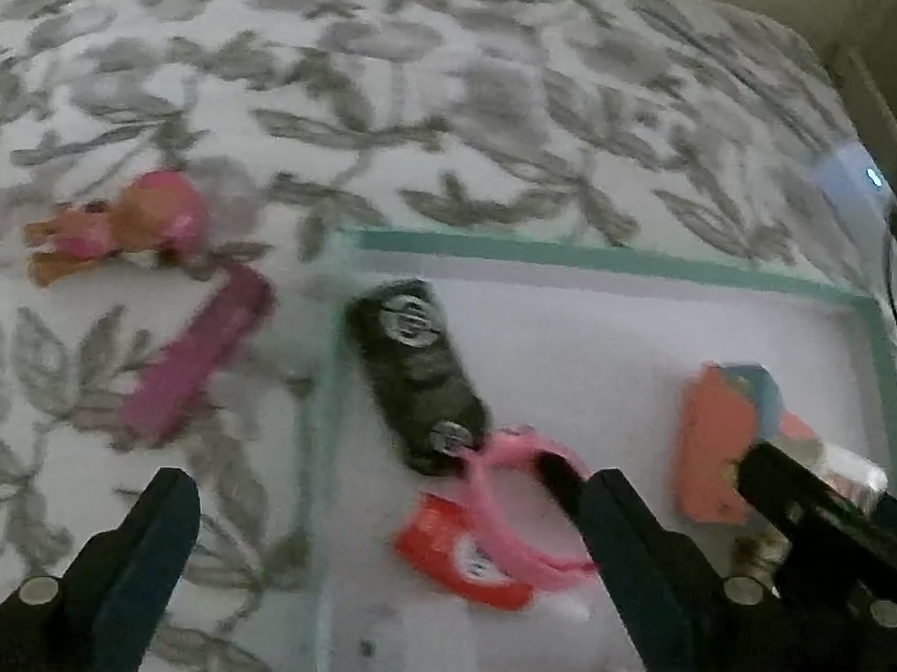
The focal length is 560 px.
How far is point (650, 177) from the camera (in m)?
0.270
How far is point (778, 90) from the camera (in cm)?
32.6
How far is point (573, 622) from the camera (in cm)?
18.1
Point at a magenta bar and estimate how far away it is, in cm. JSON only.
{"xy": [202, 366], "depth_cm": 20.5}
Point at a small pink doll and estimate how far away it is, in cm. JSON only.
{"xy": [124, 233], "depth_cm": 20.0}
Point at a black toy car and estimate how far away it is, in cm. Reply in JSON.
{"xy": [417, 375], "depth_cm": 18.6}
